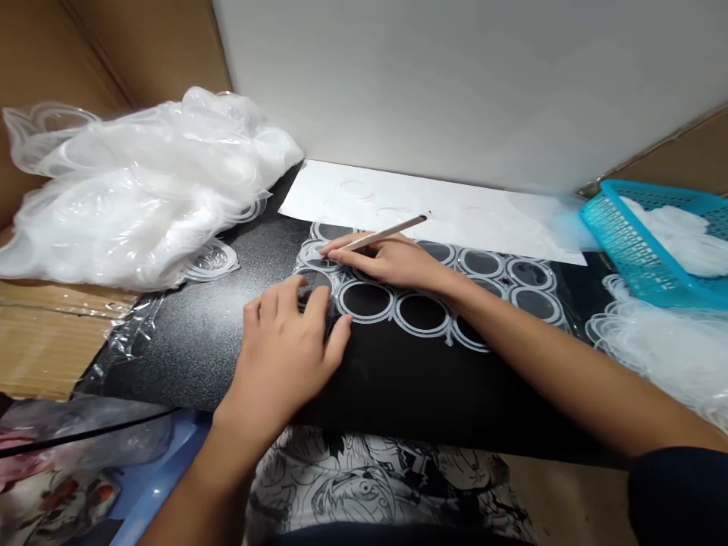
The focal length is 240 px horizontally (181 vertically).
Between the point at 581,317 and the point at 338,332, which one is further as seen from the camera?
the point at 581,317

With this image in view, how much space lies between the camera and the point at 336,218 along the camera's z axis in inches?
13.88

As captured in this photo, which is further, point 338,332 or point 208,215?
point 208,215

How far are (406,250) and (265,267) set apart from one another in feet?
0.572

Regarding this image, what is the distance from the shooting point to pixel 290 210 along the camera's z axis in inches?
13.29

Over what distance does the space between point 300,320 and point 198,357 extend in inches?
5.09

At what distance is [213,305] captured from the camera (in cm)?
24.7

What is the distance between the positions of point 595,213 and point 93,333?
28.29 inches

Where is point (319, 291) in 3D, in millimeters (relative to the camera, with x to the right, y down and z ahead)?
(-45, 24, 230)

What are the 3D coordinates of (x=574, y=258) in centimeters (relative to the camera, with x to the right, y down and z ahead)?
(31.6, -3.1, 42.7)

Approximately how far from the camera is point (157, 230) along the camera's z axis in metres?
0.216

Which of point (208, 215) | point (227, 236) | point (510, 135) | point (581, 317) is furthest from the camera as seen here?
point (510, 135)

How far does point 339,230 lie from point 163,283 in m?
0.240

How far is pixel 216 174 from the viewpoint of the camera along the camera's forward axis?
261mm

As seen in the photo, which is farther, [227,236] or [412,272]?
[227,236]

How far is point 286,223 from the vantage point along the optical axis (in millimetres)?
331

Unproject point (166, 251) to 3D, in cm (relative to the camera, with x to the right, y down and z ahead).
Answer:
(-21.1, -3.0, 22.0)

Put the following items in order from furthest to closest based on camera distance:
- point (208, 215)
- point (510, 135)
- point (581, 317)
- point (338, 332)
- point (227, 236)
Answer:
point (510, 135), point (581, 317), point (227, 236), point (208, 215), point (338, 332)

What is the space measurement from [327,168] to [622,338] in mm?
523

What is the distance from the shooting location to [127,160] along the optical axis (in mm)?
201

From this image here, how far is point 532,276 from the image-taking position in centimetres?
38.6

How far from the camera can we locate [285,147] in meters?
0.352

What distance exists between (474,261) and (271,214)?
31.0 cm
